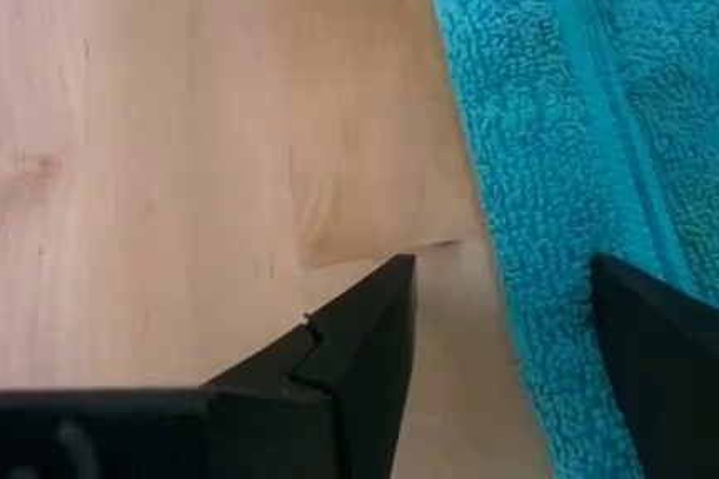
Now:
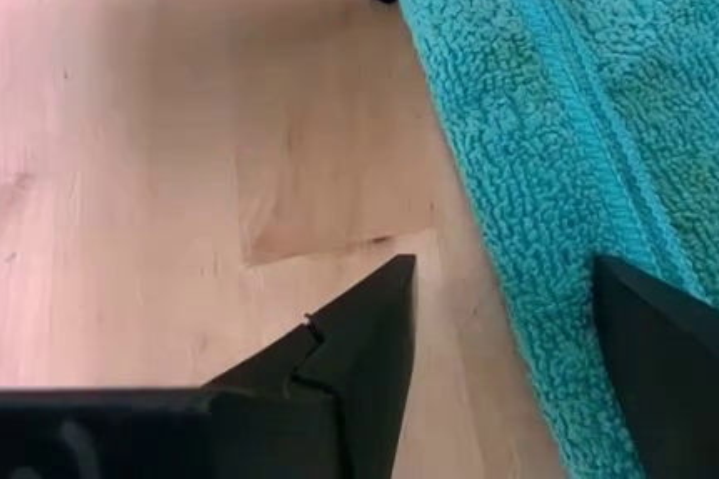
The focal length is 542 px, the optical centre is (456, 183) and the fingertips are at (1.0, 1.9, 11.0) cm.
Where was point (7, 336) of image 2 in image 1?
[41, 335]
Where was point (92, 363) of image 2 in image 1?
[139, 365]
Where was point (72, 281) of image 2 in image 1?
[111, 279]
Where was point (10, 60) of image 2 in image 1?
[21, 28]
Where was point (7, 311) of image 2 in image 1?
[38, 309]
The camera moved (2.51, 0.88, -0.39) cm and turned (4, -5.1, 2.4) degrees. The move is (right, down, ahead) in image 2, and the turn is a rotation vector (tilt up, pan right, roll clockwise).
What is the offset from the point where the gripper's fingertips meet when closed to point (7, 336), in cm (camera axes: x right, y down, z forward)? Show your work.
Same point in image 1: (41, 335)
Lens distortion: small
Corrected for the turn = (41, 335) rotated by (-4, 5.1, -2.4) degrees = (112, 382)
Parallax in x = 112 - 7 = 105 px
Pixels from centre = 112 - 456 = -344 px
Depth = (focal length * move right - pixels from centre * move ahead) / parallax = (542 * 2.51 - (-344) * (-0.39)) / 105 = (1360.42 - 134.16) / 105 = 1226.26 / 105 = 11.7 cm
Right of the camera = (x - centre x) * depth / focal length = (7 - 456) * 11.7 / 542 = -9.7 cm
Down from the camera = (y - centre y) * depth / focal length = (336 - 183) * 11.7 / 542 = 3.3 cm
From the fingertips = (right, down, depth) - fingertips = (-9.7, 3.3, 11.7) - (1.0, 1.9, 11.0) = (-10.7, 1.4, 0.7) cm
Between the fingers? no
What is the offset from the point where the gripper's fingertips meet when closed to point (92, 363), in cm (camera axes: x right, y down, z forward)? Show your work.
Same point in image 1: (139, 365)
Lens distortion: small
Corrected for the turn = (139, 365) rotated by (-4, 5.1, -2.4) degrees = (202, 411)
Parallax in x = 202 - 92 = 110 px
Pixels from centre = 202 - 456 = -254 px
Depth = (focal length * move right - pixels from centre * move ahead) / parallax = (542 * 2.51 - (-254) * (-0.39)) / 110 = (1360.42 - 99.06) / 110 = 1261.36 / 110 = 11.5 cm
Right of the camera = (x - centre x) * depth / focal length = (92 - 456) * 11.5 / 542 = -7.7 cm
Down from the camera = (y - centre y) * depth / focal length = (363 - 183) * 11.5 / 542 = 3.8 cm
From the fingertips = (right, down, depth) - fingertips = (-7.7, 3.8, 11.5) - (1.0, 1.9, 11.0) = (-8.7, 1.9, 0.5) cm
Between the fingers? no
